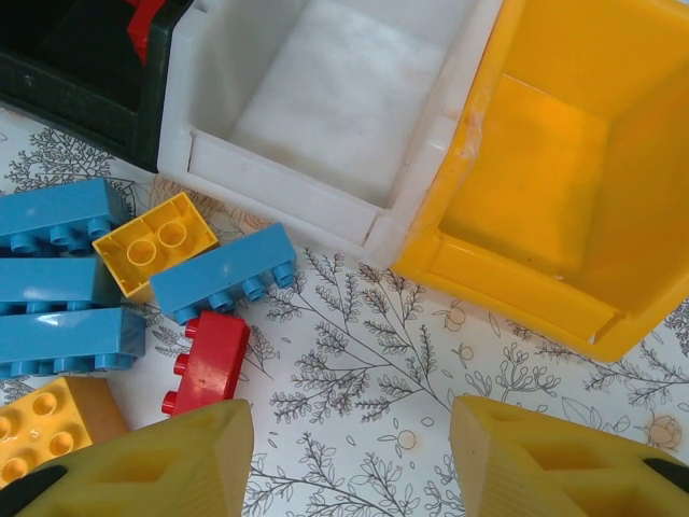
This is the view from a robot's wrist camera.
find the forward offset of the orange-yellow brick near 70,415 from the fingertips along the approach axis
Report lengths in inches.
1.9 in
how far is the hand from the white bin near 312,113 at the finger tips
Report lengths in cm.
20.1 cm
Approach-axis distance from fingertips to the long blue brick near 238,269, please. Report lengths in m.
0.100 m
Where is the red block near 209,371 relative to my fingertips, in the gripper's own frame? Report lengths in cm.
5.9 cm left, 4.6 cm down, 7.1 cm forward
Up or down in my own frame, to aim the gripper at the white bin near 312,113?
up
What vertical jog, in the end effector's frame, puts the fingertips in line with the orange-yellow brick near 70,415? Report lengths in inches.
1.9 in down
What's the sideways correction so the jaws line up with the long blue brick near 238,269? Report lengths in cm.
5.0 cm left
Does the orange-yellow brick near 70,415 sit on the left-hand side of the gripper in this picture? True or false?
true
